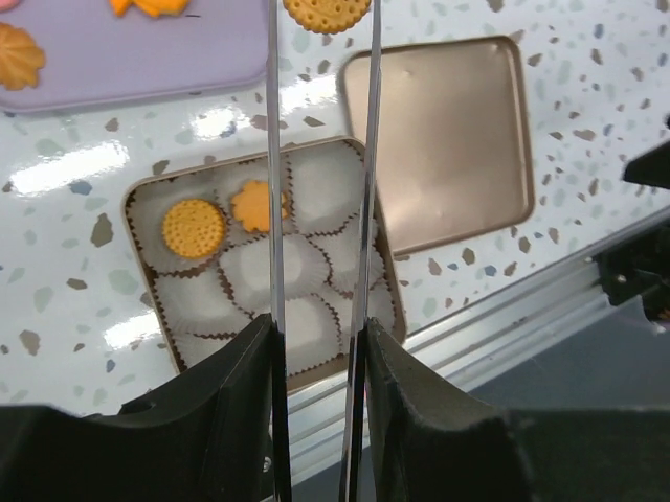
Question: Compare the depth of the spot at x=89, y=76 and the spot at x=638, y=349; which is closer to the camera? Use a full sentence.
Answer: Looking at the spot at x=89, y=76 and the spot at x=638, y=349, the camera sits closer to the spot at x=89, y=76.

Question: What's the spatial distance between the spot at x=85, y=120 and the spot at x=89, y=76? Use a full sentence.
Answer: A straight line from the spot at x=85, y=120 to the spot at x=89, y=76 would be 32mm long.

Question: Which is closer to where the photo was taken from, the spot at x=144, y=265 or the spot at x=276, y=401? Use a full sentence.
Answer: The nearer to the camera, of the spot at x=144, y=265 and the spot at x=276, y=401, is the spot at x=276, y=401.

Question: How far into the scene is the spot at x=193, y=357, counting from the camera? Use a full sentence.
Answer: The distance between the lens and the spot at x=193, y=357 is 322mm.

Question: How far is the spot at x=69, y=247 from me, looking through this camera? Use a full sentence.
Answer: The depth of the spot at x=69, y=247 is 311mm.

